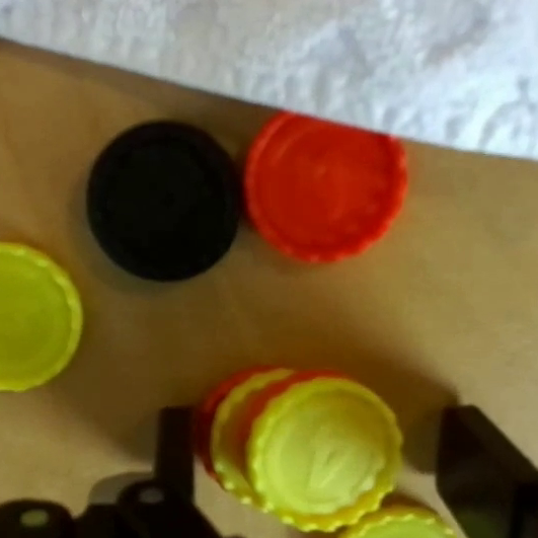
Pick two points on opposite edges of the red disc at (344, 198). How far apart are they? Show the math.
True size: about 3.2 cm
Edge pixels: (243, 174), (400, 211)
Apparent size = sqrt((400 - 243)^2 + (211 - 174)^2) = 161 px
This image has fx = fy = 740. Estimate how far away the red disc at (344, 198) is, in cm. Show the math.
Depth = focal length * true size / apparent size = 740 * 3.2 / 161 = 14.7 cm
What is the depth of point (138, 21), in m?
0.137
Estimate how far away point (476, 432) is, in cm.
14.8
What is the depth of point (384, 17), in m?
0.124
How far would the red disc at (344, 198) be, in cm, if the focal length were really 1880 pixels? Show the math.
Depth = focal length * true size / apparent size = 1880 * 3.2 / 161 = 37.4 cm
